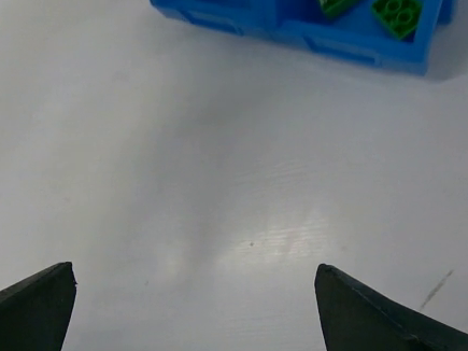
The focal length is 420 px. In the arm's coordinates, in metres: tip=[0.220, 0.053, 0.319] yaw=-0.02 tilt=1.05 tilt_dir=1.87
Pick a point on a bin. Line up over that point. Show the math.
Bin: at (243, 18)
Spot straight below the gripper: (353, 267)
Gap right in the picture ≈ -0.088 m
Gap up in the picture ≈ 0.249 m
Picture right, in the arm's axes = (cos(yaw), sin(yaw)) = (cos(-0.02), sin(-0.02)) = (1.000, -0.020)
Picture up, in the arm's axes = (-sin(yaw), cos(yaw)) = (0.020, 1.000)
Move = gap right · picture right + gap up · picture up = -0.088 · (1.000, -0.020) + 0.249 · (0.020, 1.000) = (-0.083, 0.251) m
Goal = tip + move = (0.220, 0.053) + (-0.083, 0.251) = (0.137, 0.304) m
Length of the move = √((-0.083)² + 0.251²) = 0.264 m
Lined up before moving (within 0.02 m)? 0.264 ≥ 0.02, so no
